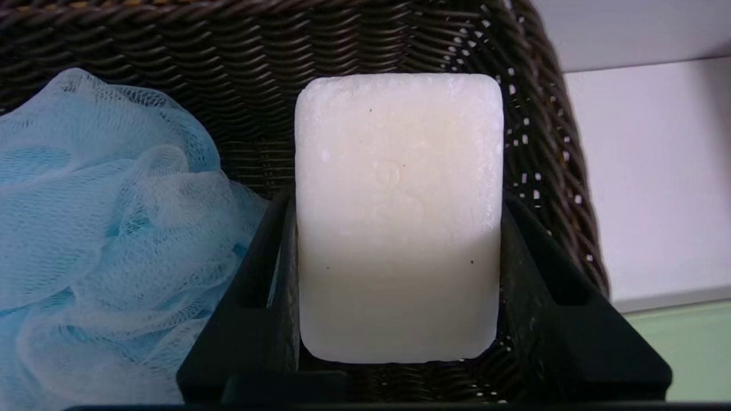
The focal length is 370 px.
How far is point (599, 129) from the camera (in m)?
0.272
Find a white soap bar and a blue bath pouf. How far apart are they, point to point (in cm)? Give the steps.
White soap bar: at (400, 217), depth ≈ 11.0 cm
Blue bath pouf: at (108, 229), depth ≈ 12.1 cm
Difference across the image ≈ 9.6 cm
Depth difference = 12.1 - 11.0 = 1.1 cm
Straight-line distance = √(difference across the image² + depth difference²) = √(9.6² + 1.1²) = 9.7 cm
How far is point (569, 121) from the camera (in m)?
0.145
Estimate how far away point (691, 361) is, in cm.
23.1
